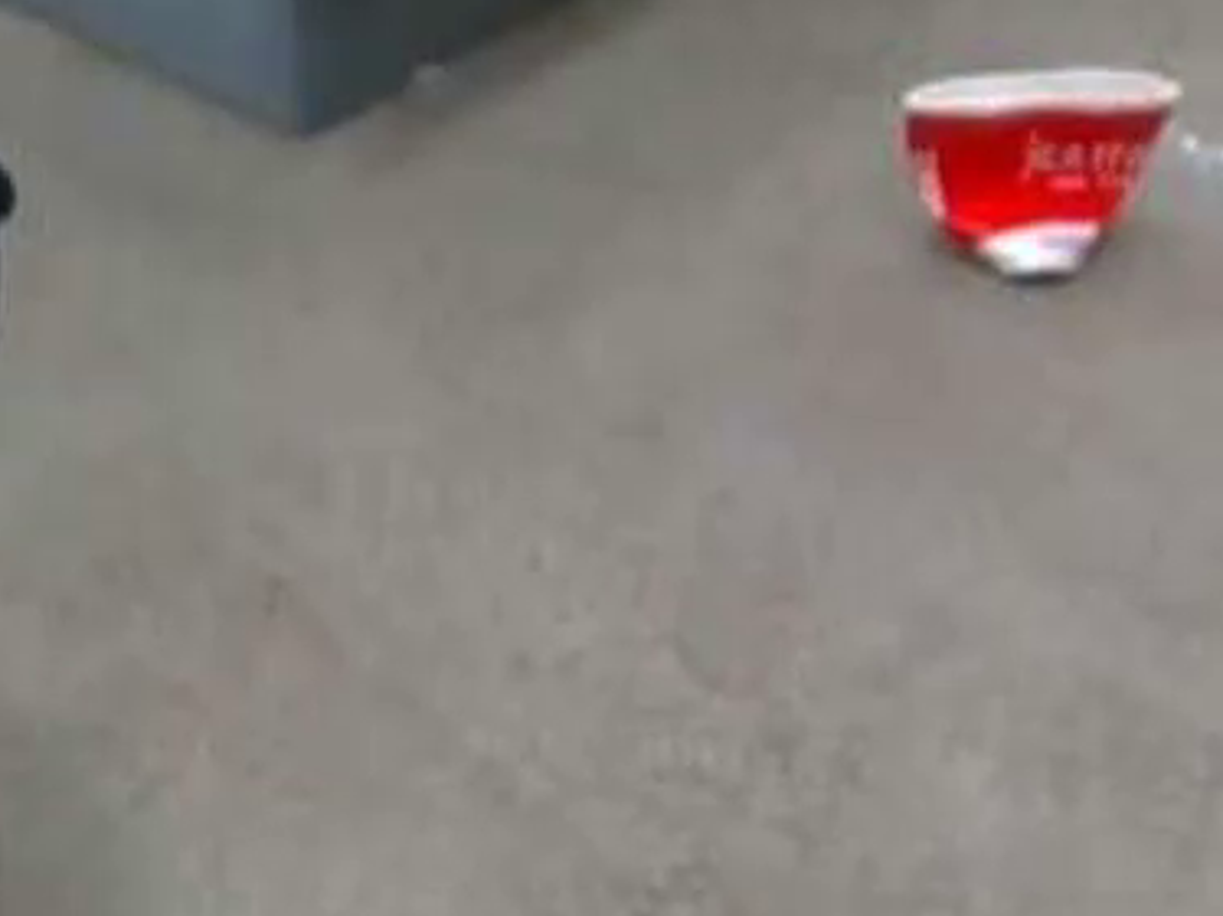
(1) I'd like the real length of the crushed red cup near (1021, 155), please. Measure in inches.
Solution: 5.1 in
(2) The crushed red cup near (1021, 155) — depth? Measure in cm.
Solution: 91.7 cm
